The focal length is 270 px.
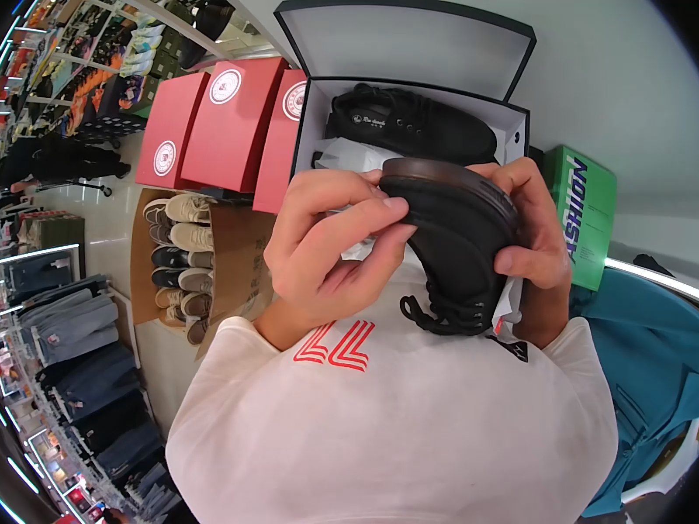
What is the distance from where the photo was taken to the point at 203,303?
0.995m

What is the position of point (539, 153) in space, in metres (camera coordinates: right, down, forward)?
(0.549, -0.311, 0.581)

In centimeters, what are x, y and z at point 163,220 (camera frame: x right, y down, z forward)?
(-75.8, -17.3, 90.2)

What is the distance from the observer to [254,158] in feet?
1.683

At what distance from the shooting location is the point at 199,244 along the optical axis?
2.952 feet

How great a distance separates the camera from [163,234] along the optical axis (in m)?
0.923

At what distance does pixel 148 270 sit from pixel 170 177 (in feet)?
2.281

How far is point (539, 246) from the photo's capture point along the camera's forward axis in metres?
0.179

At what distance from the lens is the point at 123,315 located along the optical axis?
2058 millimetres

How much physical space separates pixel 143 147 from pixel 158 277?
0.723 meters

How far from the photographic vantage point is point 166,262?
98.1cm

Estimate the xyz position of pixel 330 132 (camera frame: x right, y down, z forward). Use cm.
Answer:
(-3.0, -22.3, 42.1)

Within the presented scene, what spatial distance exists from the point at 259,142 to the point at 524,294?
1.801 feet

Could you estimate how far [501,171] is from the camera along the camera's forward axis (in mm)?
164

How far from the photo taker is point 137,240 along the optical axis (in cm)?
89.7

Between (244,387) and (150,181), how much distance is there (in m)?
0.676
